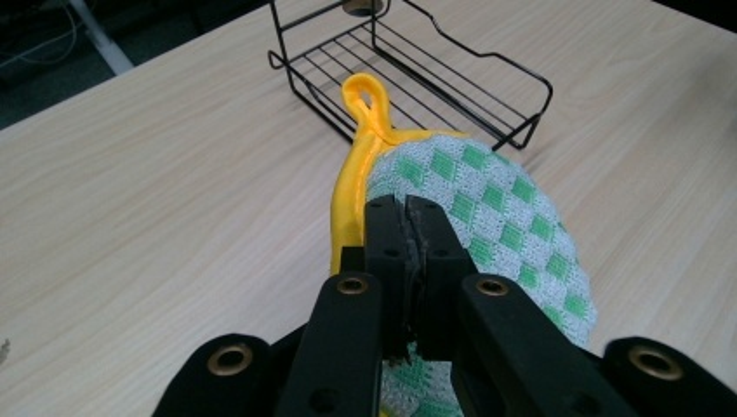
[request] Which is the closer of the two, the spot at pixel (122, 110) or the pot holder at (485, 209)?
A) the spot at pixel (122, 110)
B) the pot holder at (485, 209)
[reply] B) the pot holder at (485, 209)
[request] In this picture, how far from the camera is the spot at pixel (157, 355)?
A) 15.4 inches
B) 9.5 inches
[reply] B) 9.5 inches
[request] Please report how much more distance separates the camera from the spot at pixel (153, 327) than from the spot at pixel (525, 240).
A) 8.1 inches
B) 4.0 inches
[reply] B) 4.0 inches
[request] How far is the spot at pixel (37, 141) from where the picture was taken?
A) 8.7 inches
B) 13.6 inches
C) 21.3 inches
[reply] B) 13.6 inches
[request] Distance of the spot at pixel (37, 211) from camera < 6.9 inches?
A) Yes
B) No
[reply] B) No
